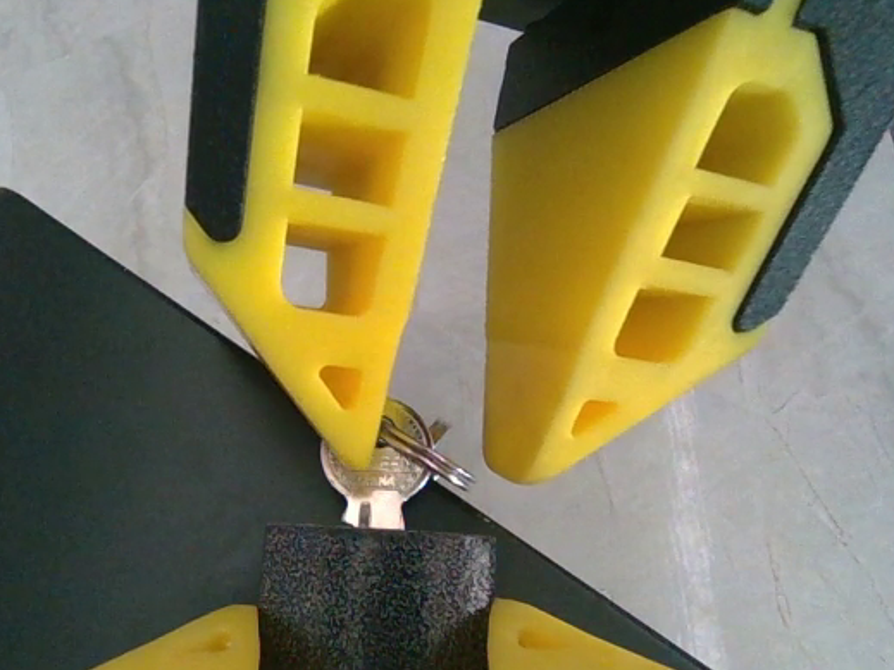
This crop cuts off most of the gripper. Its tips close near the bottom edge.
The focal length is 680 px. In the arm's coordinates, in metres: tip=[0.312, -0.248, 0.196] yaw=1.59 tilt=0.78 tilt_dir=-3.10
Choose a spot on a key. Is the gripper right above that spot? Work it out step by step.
Key: pixel (376, 490)
Spot straight below the gripper: (374, 649)
Error right in the picture ≈ 0.000 m
Error up in the picture ≈ 0.022 m
Picture right, in the arm's axes = (cos(yaw), sin(yaw)) = (cos(1.59), sin(1.59)) = (-0.019, 1.000)
Picture up, in the arm's axes = (-sin(yaw), cos(yaw)) = (-1.000, -0.019)
Move = error right × picture right + error up × picture up = 0.000 × (-0.019, 1.000) + 0.022 × (-1.000, -0.019) = (-0.022, 0.000) m
New position = tip + move = (0.312, -0.248) + (-0.022, 0.000) = (0.290, -0.248) m
Length of the move = √((-0.022)² + 0.000²) = 0.022 m
Lined up (within 0.02 m)? 0.022 ≥ 0.02, so no
